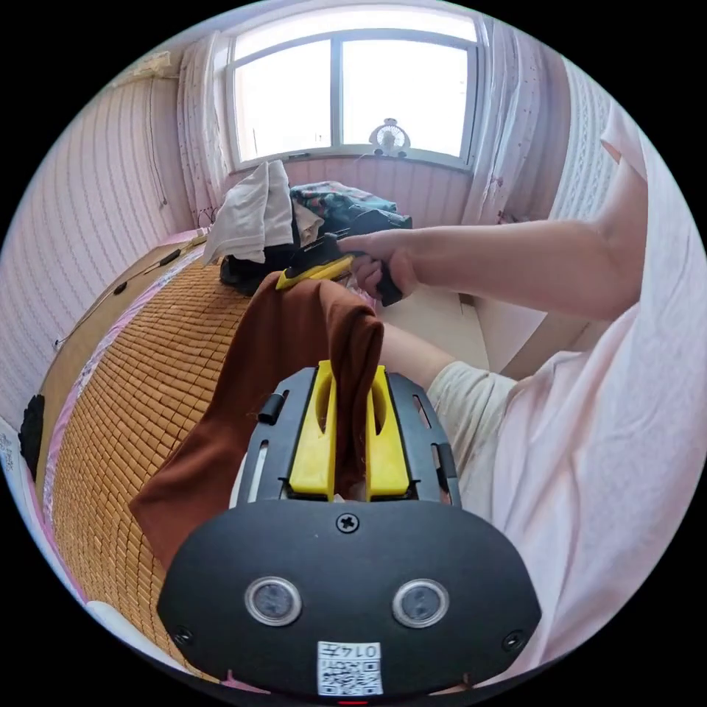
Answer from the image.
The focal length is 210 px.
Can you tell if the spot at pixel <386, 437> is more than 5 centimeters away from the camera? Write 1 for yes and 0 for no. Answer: 1
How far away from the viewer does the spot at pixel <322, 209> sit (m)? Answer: roughly 0.549 meters
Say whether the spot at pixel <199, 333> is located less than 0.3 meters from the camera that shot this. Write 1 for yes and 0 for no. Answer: 0
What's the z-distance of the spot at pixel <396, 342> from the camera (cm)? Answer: roughly 35.5 centimeters
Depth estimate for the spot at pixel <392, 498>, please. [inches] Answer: roughly 2.4 inches
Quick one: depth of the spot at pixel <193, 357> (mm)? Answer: roughly 420 millimeters
